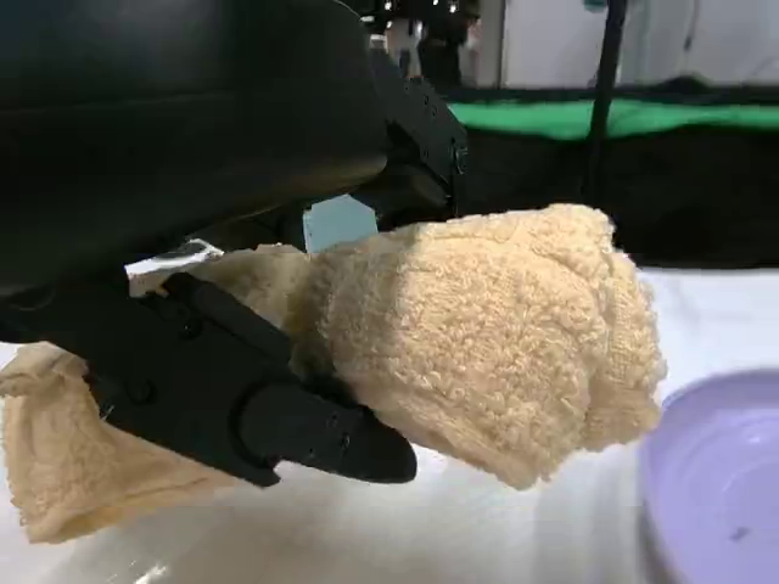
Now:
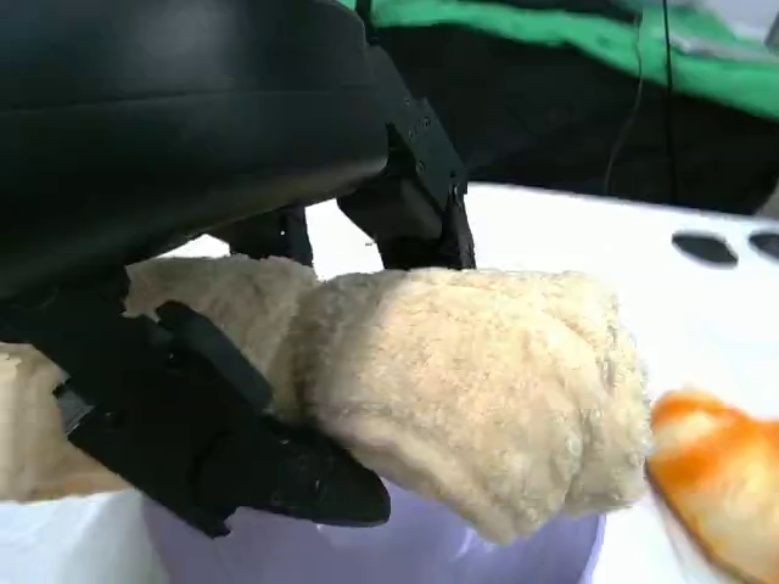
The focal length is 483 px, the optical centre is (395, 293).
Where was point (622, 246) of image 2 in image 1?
out of view
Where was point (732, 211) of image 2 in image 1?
out of view
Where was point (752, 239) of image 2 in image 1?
out of view
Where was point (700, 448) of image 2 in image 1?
out of view
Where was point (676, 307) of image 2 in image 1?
out of view
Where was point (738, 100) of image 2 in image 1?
out of view
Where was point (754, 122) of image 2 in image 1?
out of view
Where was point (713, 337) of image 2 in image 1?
out of view
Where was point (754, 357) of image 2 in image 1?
out of view
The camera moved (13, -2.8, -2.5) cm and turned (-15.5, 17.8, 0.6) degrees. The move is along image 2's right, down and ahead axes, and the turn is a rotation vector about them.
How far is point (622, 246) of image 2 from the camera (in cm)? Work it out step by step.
In image 1: out of view, so can't triangulate
Estimated depth: about 42.9 cm
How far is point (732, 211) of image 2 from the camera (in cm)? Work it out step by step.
In image 1: out of view, so can't triangulate
Estimated depth: about 83.0 cm
